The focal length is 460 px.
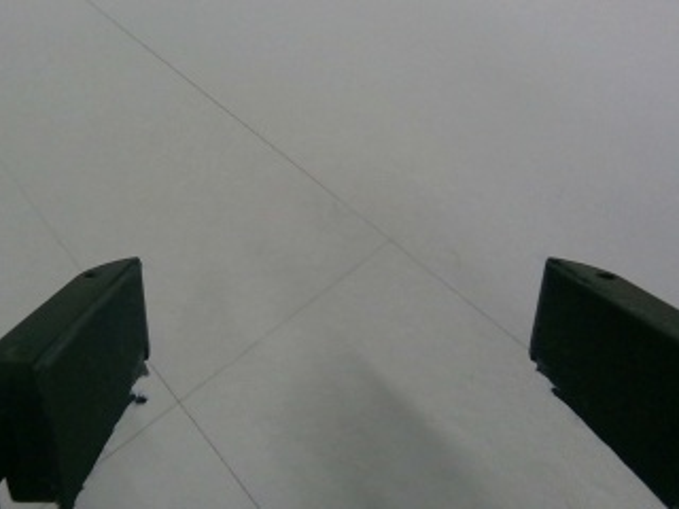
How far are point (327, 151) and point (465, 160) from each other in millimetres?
61

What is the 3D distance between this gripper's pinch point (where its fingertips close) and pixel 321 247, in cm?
5.9

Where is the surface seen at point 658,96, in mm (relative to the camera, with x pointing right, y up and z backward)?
(166, 83, -256)

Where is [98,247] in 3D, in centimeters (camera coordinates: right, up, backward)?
(-8.7, 0.3, -15.9)

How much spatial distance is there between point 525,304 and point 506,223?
0.037 metres

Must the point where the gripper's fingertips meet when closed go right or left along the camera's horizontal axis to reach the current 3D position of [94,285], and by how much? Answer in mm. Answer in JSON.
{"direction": "left", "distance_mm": 41}

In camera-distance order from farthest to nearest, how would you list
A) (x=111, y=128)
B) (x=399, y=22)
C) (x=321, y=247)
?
(x=399, y=22)
(x=111, y=128)
(x=321, y=247)

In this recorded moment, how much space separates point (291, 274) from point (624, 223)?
137mm

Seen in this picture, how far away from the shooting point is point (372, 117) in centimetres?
22.0

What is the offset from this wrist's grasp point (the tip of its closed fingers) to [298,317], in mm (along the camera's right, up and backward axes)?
(-12, -14, -40)

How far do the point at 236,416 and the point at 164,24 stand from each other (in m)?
0.226

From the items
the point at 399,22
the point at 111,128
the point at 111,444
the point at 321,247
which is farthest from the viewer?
the point at 399,22

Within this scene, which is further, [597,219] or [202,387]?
[597,219]

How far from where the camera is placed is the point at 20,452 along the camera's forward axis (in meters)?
0.058

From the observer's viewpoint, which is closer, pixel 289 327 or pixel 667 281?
pixel 289 327

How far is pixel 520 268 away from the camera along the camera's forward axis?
0.579ft

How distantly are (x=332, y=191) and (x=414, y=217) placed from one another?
0.034m

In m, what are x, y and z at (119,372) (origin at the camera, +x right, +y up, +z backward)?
(-0.039, -0.021, -0.078)

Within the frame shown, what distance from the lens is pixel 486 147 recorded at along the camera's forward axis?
216 millimetres

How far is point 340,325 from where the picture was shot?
0.501ft

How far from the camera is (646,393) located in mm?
74

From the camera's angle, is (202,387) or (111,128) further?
(111,128)

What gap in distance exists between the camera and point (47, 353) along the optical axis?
5.8 cm

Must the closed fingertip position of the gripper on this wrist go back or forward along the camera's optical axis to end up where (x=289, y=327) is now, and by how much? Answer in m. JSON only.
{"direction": "forward", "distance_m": 0.037}

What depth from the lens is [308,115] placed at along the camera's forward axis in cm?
21.6

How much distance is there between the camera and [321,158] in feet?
0.655
